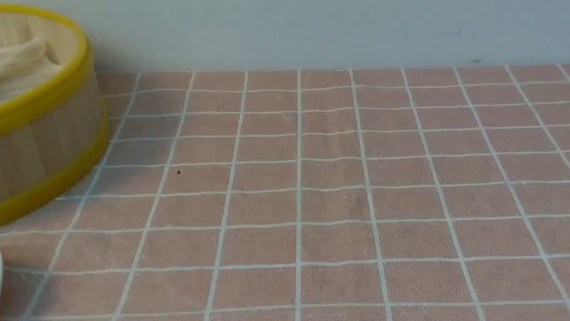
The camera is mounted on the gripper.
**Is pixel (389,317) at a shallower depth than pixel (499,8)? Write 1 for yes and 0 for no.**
1

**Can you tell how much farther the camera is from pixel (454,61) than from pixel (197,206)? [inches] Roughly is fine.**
about 7 inches

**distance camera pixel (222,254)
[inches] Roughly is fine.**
about 15 inches

